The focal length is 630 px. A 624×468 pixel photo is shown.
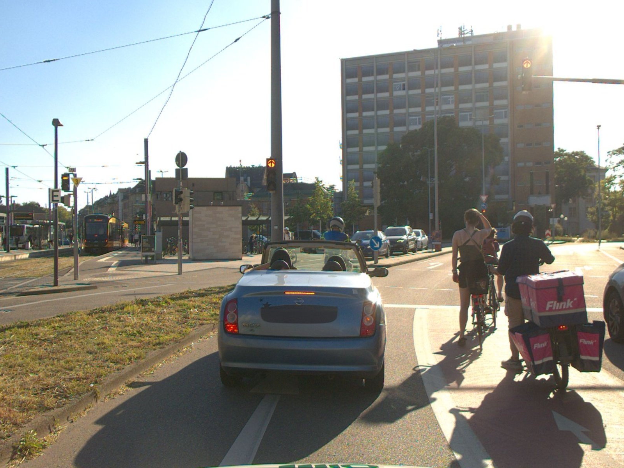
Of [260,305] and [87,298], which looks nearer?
[260,305]

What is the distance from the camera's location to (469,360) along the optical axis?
773 centimetres

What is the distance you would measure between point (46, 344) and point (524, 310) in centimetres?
570

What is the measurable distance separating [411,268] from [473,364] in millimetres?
17999

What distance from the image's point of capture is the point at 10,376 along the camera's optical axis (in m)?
6.10

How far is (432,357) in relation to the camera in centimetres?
788

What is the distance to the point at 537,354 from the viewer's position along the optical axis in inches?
243

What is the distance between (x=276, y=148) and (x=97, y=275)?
424 inches

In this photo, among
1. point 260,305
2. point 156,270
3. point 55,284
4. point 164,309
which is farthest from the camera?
point 156,270

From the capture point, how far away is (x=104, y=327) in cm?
892

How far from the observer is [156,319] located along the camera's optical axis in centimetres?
979

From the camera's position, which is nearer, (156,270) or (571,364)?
(571,364)

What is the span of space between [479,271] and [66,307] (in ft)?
27.8

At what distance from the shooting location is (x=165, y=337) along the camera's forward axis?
27.0 ft

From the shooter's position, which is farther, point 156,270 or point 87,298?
point 156,270

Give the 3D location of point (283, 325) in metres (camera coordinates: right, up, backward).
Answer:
(-0.26, -0.81, -5.89)

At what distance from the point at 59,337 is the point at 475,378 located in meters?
5.23

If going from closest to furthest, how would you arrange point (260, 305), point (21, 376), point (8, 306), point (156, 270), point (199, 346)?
point (260, 305) < point (21, 376) < point (199, 346) < point (8, 306) < point (156, 270)

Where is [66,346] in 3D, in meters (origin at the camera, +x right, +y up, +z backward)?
(-2.99, -1.30, -7.58)

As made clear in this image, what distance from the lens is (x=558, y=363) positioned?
241 inches

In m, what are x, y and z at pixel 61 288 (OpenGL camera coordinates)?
(-7.11, -1.47, -17.70)

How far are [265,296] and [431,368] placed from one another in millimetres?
2477

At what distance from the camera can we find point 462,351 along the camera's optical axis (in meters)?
8.40
